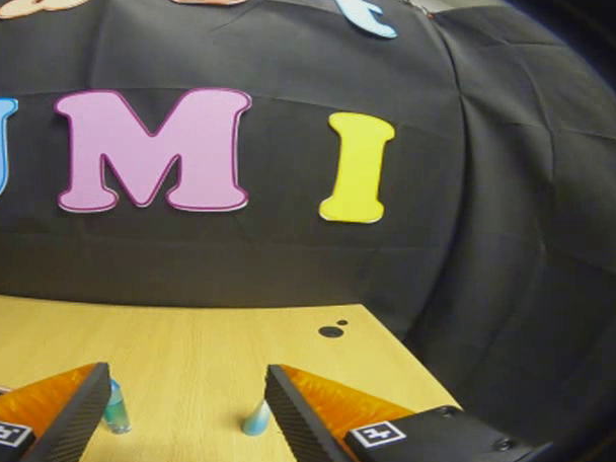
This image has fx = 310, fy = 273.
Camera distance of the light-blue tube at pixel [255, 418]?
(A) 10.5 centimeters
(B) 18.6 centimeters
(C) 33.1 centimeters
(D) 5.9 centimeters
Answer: C
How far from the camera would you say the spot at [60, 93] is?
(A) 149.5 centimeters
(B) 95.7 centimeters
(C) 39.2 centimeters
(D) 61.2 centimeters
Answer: C
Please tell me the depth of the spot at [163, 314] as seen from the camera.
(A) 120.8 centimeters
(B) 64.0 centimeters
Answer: B
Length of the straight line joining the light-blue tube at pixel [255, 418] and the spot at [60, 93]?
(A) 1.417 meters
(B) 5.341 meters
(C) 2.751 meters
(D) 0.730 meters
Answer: D
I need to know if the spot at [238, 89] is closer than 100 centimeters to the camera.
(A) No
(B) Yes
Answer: B
